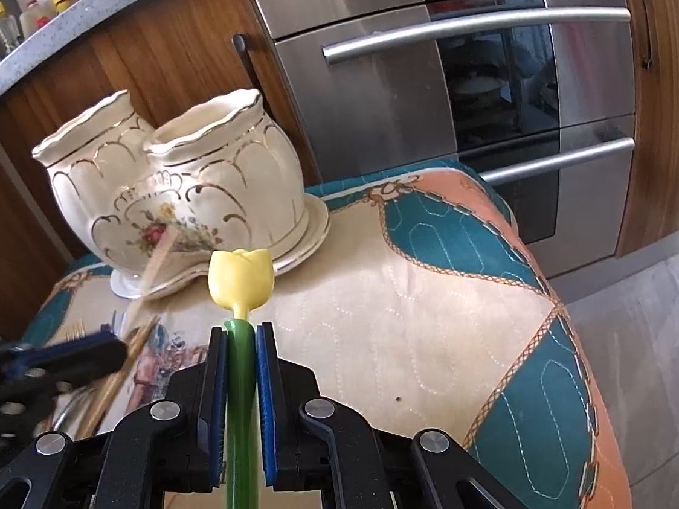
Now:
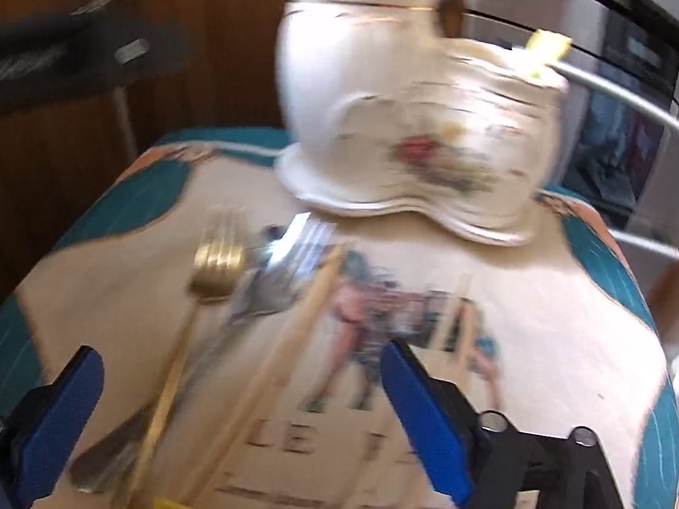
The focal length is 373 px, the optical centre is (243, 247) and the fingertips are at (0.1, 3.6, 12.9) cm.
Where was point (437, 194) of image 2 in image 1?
[206, 255]
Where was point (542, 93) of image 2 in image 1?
[214, 136]
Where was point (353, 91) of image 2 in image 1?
[88, 220]
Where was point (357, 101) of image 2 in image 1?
[94, 226]
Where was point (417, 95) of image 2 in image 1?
[132, 196]
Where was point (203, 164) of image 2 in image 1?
[82, 286]
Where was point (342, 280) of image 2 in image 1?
[143, 353]
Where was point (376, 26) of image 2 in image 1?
[72, 170]
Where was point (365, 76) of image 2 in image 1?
[88, 206]
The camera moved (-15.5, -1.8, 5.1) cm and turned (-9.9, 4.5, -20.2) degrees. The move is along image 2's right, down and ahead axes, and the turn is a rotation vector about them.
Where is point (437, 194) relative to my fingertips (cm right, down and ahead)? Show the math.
In image 1: (206, 255)
Lens distortion: too large to triangulate
Depth ≈ 20.0 cm
Right of the camera ≈ 11.6 cm
Down from the camera ≈ -3.2 cm
From the fingertips = (right, down, depth) - fingertips = (11.6, -3.2, 20.0) - (0.1, 3.6, 12.9) = (11.5, -6.8, 7.1) cm
Between the fingers? no
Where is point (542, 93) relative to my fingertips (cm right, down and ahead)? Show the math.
In image 1: (214, 136)
Lens distortion: too large to triangulate
Depth ≈ 12.9 cm
Right of the camera ≈ 15.0 cm
Down from the camera ≈ -7.7 cm
From the fingertips = (right, down, depth) - fingertips = (15.0, -7.7, 12.9) - (0.1, 3.6, 12.9) = (14.9, -11.3, 0.0) cm
Between the fingers? no
